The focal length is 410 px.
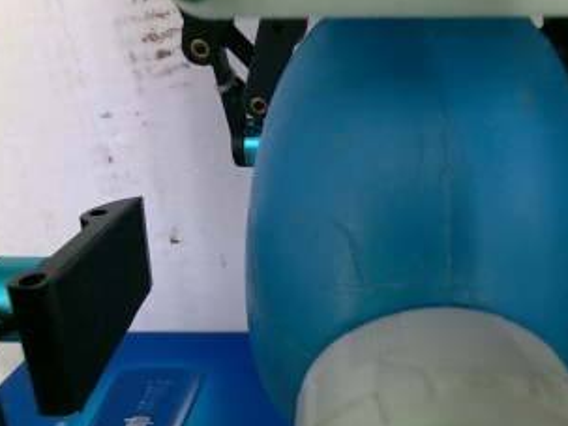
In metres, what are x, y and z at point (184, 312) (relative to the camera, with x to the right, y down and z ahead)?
(-0.083, 0.082, 0.338)

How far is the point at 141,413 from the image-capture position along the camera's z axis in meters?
0.267

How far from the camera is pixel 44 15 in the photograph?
26.1 cm

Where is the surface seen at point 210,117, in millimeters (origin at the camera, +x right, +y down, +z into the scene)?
(-50, -66, 278)

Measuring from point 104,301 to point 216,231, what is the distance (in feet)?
0.719

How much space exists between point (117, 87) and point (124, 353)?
20.4cm

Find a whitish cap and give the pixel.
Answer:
(447, 378)

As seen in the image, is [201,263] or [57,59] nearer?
[57,59]

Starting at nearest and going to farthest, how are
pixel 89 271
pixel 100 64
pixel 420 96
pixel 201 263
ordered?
pixel 420 96
pixel 89 271
pixel 100 64
pixel 201 263

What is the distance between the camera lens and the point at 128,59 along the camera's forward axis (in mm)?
267

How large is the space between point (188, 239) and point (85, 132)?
0.107 m

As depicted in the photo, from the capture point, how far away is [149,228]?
1.024 feet

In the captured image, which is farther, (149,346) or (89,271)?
(149,346)

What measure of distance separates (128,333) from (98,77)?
209 millimetres

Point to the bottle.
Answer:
(428, 216)

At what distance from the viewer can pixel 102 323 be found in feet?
0.292

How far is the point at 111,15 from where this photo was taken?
0.847ft

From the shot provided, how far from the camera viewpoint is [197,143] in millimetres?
285

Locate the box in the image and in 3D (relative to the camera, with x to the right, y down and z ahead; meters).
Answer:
(156, 396), at (-0.088, 0.126, 0.280)

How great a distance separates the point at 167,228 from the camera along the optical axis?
311 millimetres
